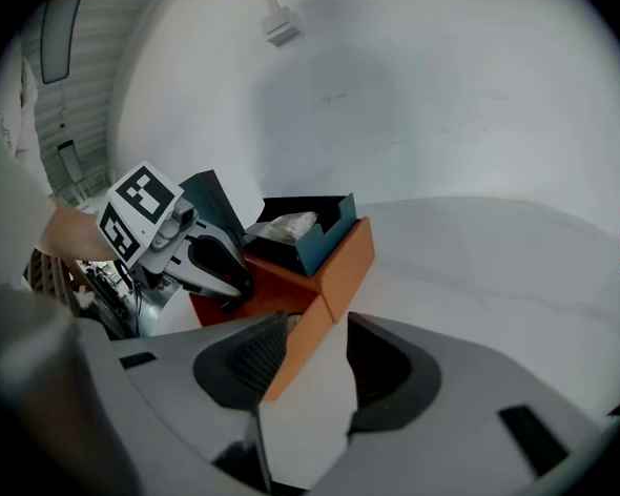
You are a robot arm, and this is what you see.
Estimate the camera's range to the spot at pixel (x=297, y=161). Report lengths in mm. The camera is 446mm from the spot at pixel (x=297, y=161).
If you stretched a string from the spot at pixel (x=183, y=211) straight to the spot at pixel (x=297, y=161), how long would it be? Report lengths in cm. Close to 38.1cm.
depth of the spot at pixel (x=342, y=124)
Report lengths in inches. That's 13.3in.
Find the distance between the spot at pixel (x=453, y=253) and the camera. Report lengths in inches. Looks like 8.0in.
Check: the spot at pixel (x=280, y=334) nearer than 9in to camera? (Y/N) Y
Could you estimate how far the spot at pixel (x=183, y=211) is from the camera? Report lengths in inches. I'd say 6.3in.
